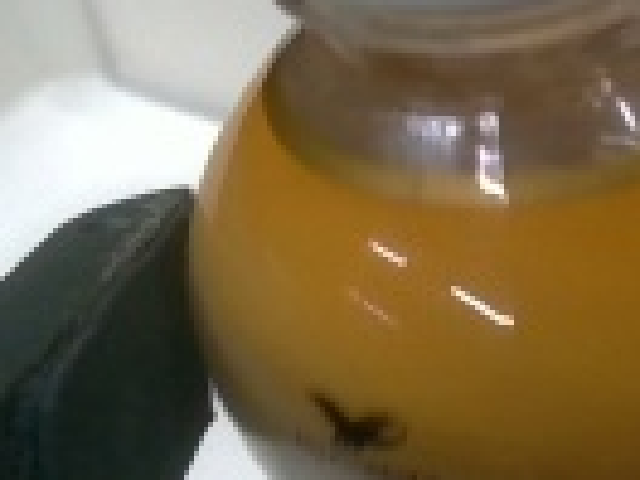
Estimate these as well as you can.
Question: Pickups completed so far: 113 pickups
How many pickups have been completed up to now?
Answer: So far, 113 pickups have been completed.

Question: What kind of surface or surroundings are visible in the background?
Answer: The background is a plain, bright white surface with a pale greyish area behind it.

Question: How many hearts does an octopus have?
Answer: Three hearts

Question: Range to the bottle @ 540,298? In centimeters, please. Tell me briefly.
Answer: Depth: 6.2 cm.

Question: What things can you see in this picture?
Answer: There is a rounded clear container of orange-amber liquid with a small dark mark on it, and a dark gripper finger beside it.

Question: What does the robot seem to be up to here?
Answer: Reaching for or gripping a container

